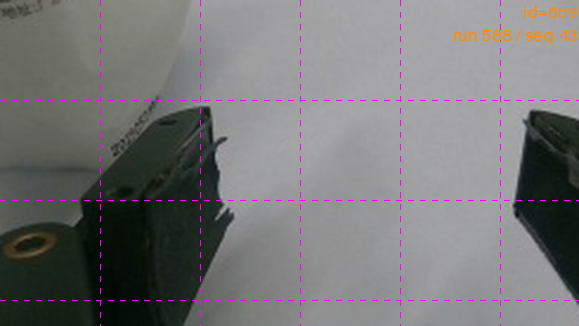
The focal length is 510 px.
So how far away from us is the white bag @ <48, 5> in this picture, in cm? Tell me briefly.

Looks like 9.1 cm.

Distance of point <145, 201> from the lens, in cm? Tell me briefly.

Looks like 7.4 cm.

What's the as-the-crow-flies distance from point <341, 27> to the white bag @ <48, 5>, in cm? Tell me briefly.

11.2 cm or so.

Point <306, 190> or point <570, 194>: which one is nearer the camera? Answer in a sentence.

Point <570, 194> is nearer the lens.

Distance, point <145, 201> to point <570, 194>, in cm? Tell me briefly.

About 6.9 cm, straight-line.

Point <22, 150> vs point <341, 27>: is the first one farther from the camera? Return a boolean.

false

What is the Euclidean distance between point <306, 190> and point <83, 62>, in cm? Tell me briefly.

Just about 6.6 cm.

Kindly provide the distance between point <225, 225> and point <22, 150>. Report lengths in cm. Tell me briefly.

Approximately 4.9 cm.

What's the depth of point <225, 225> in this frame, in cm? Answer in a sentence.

It's roughly 12.0 cm from the lens.

